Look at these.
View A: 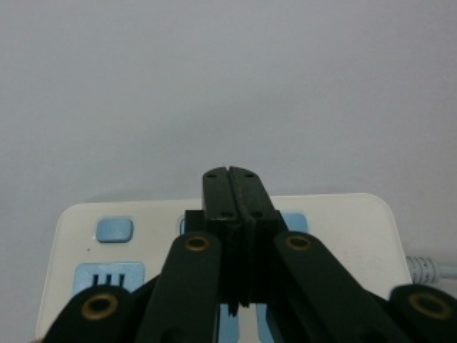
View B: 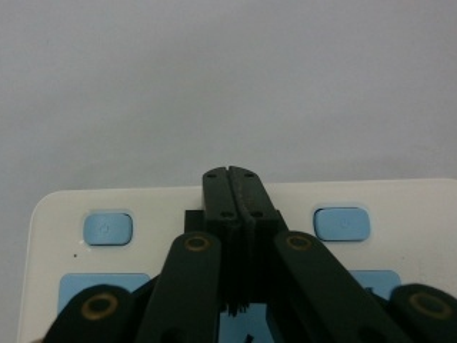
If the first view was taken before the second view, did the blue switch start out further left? Yes
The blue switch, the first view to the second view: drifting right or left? Right
